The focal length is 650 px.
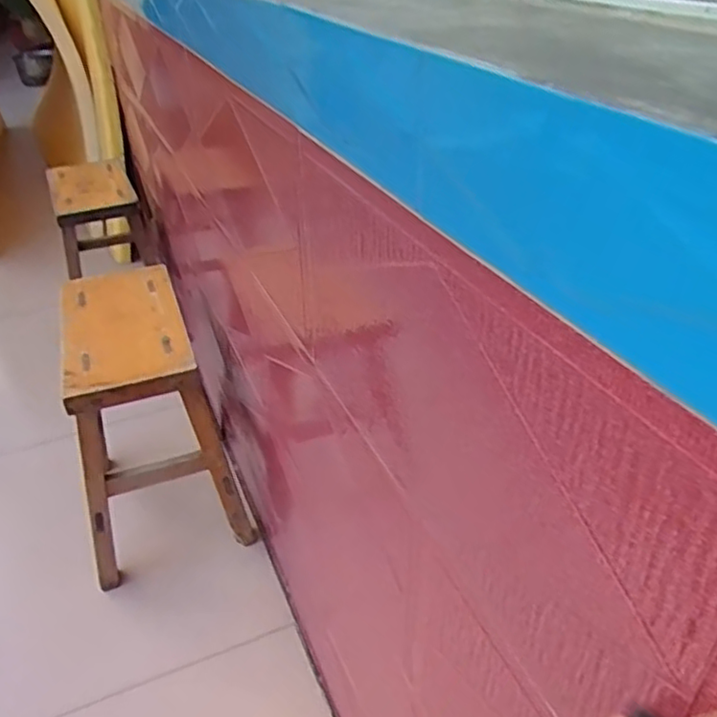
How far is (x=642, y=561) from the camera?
22.5 cm

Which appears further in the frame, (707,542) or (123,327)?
(123,327)

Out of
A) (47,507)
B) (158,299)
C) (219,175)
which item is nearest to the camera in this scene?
(158,299)

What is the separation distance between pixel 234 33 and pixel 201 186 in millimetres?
630

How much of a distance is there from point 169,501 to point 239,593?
17.6cm

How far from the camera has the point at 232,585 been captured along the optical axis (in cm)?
100.8

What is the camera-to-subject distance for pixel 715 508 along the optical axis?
190 millimetres

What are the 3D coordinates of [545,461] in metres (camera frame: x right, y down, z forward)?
(0.076, 0.042, 0.266)

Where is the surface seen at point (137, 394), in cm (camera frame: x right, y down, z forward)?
(-28.3, 4.6, 83.8)

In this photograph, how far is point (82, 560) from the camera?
3.440ft

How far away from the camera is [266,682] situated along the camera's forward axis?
3.091 ft

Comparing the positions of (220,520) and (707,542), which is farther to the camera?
(220,520)

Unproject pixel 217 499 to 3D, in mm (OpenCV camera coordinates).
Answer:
(-222, 222, 1026)

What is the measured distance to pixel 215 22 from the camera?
22.90 inches

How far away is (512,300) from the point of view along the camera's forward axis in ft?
0.862

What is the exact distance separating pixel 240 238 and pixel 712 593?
47.47 inches

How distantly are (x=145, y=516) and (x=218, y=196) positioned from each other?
0.583m

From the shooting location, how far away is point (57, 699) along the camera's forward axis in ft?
2.875

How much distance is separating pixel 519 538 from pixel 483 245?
0.137m

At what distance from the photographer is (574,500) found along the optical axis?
0.254m

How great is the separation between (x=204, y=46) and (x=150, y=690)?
81.6cm

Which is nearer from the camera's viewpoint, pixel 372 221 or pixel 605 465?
pixel 605 465

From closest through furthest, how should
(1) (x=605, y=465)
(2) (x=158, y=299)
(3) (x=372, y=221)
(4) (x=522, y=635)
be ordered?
1. (1) (x=605, y=465)
2. (4) (x=522, y=635)
3. (3) (x=372, y=221)
4. (2) (x=158, y=299)
